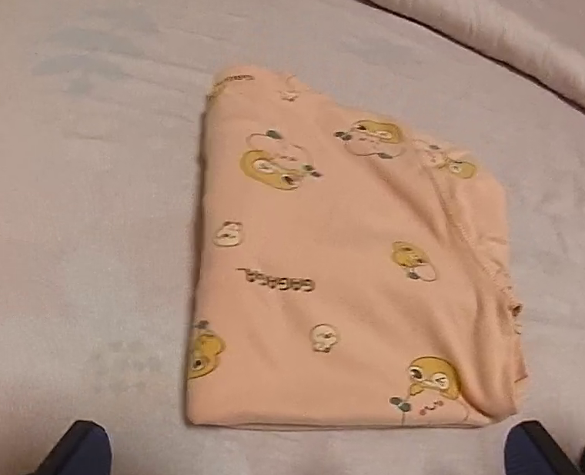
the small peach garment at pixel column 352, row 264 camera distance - 22cm
